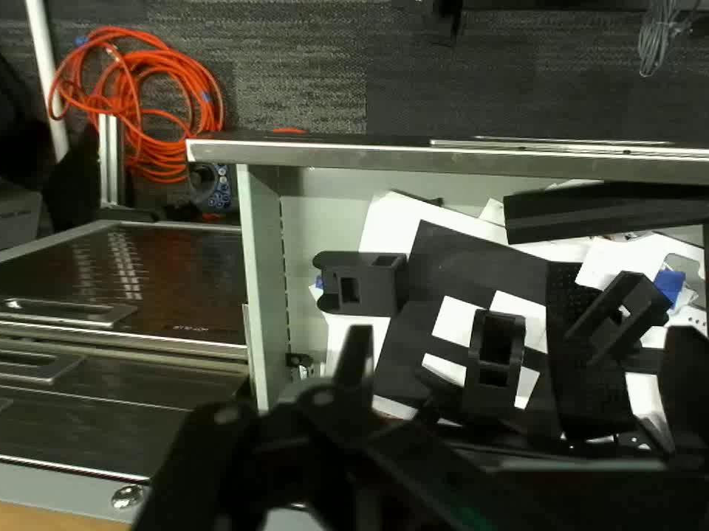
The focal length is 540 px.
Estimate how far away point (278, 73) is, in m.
1.179
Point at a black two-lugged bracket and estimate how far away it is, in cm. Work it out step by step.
Pixel: (364, 275)
Edge pixels: (359, 314), (361, 252)
Apparent span = √((361 - 359)² + (314 - 252)²) = 62 px
Real span ≈ 5.3 cm
Distance = focal length · real span / apparent span = 540 · 5.3 / 62 = 46.2 cm
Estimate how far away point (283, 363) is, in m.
0.525
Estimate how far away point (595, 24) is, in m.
1.022
